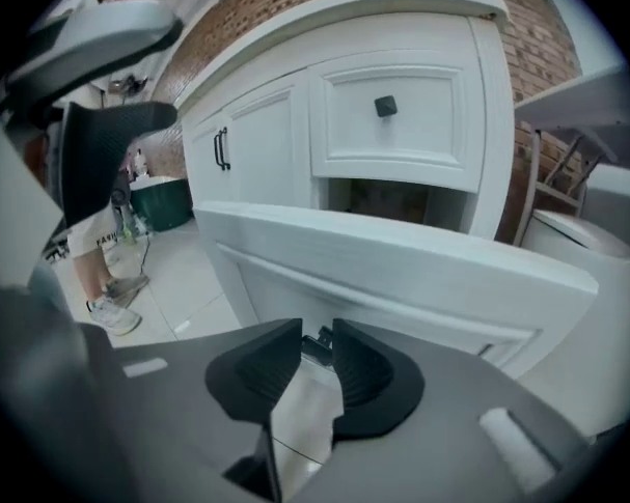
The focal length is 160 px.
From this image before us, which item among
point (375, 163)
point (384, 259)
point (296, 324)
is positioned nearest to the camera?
point (384, 259)

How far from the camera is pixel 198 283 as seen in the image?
0.644 m

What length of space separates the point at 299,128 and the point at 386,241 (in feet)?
0.996

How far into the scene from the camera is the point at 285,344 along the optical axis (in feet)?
0.294

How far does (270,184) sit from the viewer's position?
1.158 feet

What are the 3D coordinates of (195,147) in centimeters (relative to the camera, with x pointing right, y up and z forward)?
(-46.2, 39.3, 44.6)

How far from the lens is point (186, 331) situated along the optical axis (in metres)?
0.436

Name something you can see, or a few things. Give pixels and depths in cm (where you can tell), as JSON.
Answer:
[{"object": "black knob", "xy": [385, 106], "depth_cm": 16.2}, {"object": "small dark knob", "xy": [318, 340]}]

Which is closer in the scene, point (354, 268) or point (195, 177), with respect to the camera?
point (354, 268)

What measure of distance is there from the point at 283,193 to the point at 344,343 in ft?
1.089

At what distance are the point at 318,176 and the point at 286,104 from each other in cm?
17.1

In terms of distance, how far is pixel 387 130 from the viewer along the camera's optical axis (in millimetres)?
190

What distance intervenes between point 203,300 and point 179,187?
1.690 metres

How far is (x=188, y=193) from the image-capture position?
155.5 centimetres

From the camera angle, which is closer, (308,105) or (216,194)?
(308,105)

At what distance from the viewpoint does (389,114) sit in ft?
0.547

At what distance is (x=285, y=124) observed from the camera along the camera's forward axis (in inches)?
10.40

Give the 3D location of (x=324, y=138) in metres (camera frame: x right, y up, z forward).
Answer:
(0.016, 0.202, 0.241)
